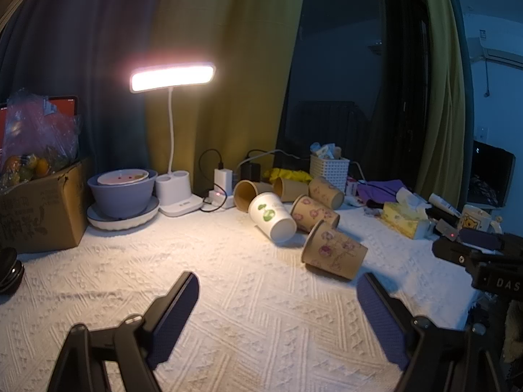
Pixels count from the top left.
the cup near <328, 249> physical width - 59 mm
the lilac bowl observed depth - 353 mm
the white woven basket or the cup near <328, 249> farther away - the white woven basket
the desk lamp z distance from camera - 490 mm
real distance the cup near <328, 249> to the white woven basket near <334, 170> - 400 mm
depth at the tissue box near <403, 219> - 452 mm
